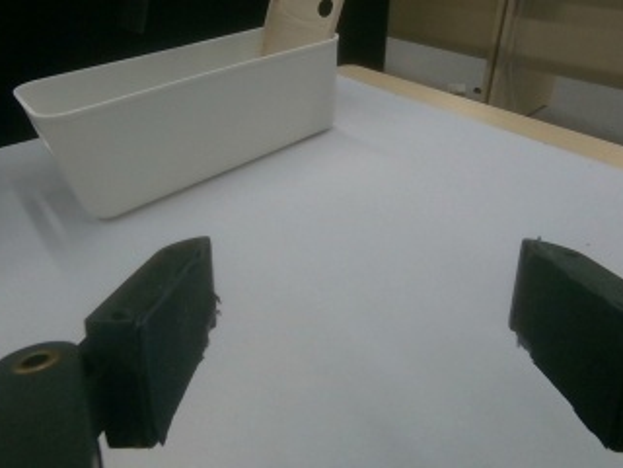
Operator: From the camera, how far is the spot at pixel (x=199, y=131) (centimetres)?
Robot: 35.5 centimetres
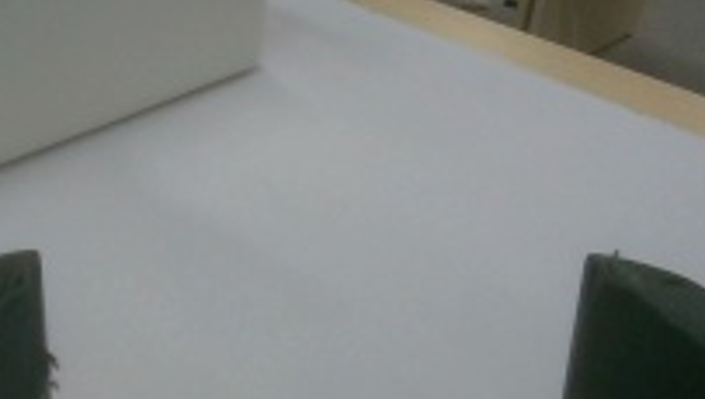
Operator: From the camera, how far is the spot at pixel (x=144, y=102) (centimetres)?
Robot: 39.8 centimetres
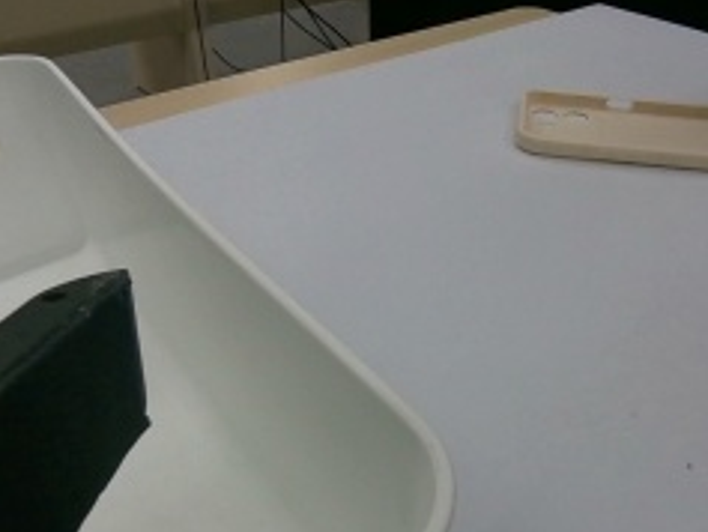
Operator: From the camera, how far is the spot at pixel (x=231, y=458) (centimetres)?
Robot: 22.8 centimetres
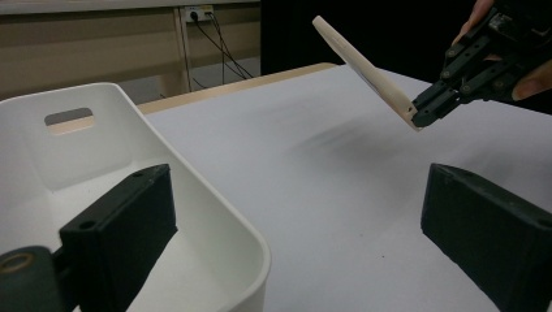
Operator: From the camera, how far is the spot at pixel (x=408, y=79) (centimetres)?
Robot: 60.0 centimetres
